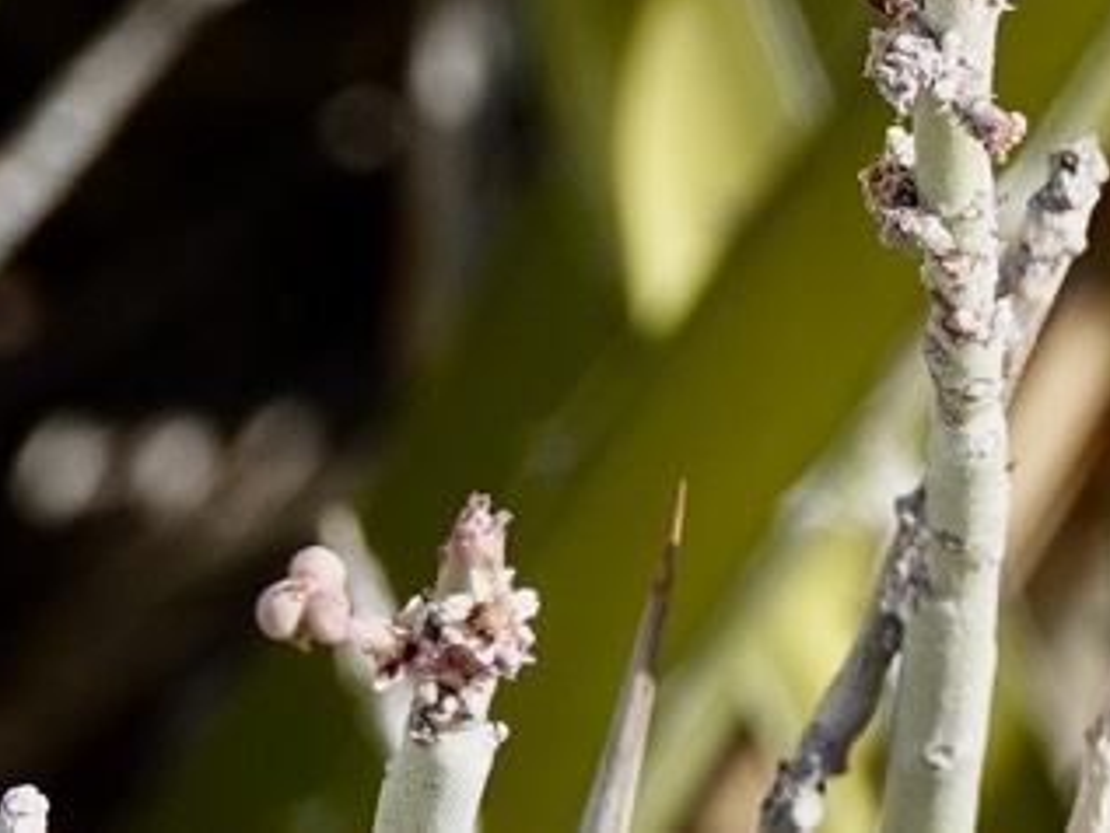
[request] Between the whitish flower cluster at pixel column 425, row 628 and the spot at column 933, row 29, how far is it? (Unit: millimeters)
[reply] Around 82 millimeters.
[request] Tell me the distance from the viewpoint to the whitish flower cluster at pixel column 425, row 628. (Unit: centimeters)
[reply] It's 48.7 centimeters away.
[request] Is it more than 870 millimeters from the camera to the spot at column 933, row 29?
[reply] no
